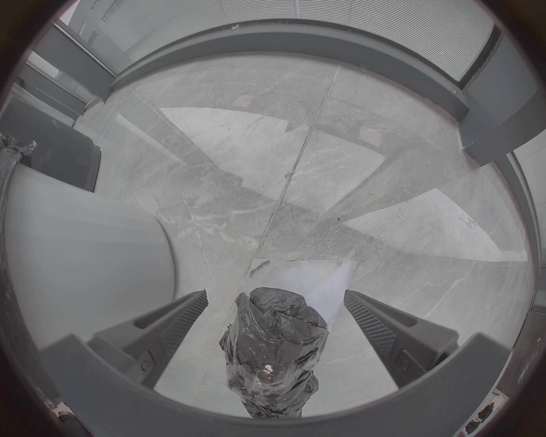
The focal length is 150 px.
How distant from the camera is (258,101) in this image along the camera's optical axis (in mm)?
193

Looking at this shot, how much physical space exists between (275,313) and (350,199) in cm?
14.1

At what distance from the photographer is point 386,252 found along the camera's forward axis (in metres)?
0.140

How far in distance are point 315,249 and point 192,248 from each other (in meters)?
0.155

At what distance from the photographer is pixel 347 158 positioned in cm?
16.2

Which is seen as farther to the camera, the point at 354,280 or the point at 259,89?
the point at 259,89

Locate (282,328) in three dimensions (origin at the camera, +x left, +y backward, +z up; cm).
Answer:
(-0.5, -6.9, -5.9)

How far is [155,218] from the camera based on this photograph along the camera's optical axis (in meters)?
0.188

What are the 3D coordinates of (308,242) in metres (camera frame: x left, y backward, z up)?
(-0.039, -0.159, -0.025)

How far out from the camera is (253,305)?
7.5cm

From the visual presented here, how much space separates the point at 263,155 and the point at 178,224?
15.1cm

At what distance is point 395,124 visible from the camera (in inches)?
6.06

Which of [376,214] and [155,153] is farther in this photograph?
[155,153]

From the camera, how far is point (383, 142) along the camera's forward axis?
155 mm

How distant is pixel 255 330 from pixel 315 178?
0.514 feet

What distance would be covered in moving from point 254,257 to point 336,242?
0.302 feet

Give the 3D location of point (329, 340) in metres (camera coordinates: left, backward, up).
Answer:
(-0.067, -0.136, -0.141)

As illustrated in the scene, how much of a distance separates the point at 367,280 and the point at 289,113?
23.7cm

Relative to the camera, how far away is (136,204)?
20.5 cm

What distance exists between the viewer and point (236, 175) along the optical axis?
183 mm

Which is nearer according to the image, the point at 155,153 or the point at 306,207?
the point at 306,207
